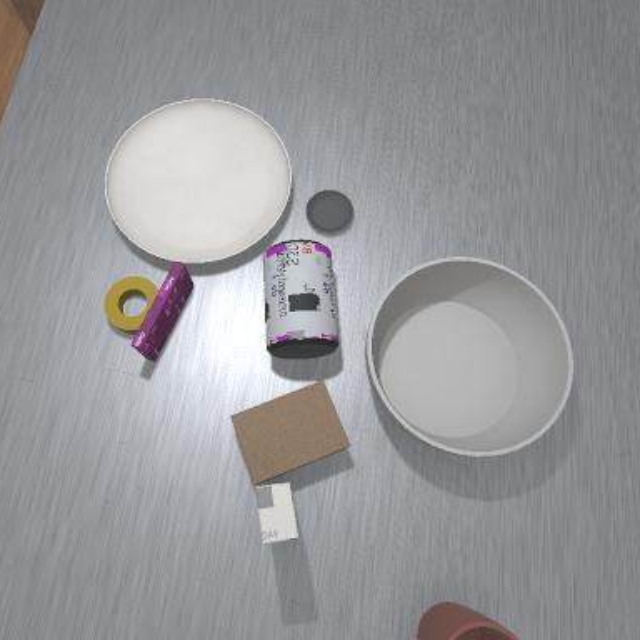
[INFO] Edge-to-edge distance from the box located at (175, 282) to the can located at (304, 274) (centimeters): 7.9
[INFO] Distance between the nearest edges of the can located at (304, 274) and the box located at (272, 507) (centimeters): 12.6
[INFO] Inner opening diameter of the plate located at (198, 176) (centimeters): 21.2
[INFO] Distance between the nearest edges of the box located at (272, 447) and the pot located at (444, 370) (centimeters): 4.0
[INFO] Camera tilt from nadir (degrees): 17
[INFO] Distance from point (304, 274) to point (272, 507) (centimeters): 22.5
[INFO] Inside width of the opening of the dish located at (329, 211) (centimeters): 5.2
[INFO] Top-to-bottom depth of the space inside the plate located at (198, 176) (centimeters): 2.5
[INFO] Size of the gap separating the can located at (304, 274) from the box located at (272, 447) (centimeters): 3.0
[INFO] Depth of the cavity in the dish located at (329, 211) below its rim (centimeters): 0.7
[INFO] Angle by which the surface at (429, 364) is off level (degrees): 0
